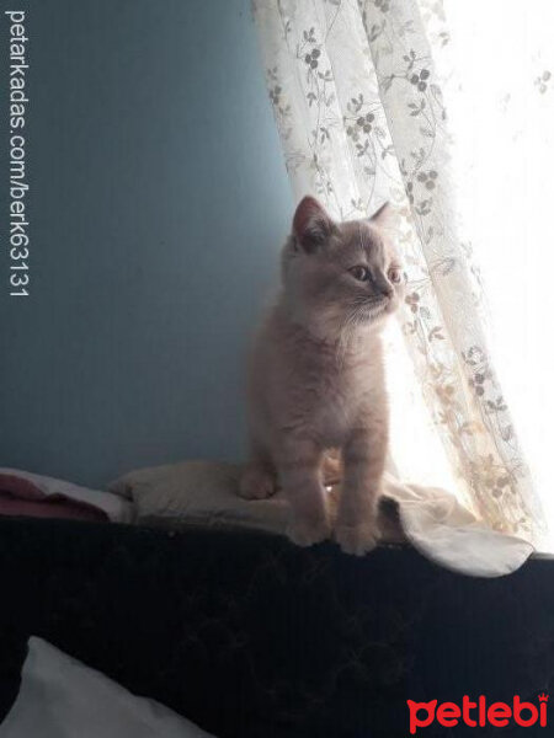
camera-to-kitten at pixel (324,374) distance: 59.0 cm
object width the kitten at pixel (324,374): 9.9 cm
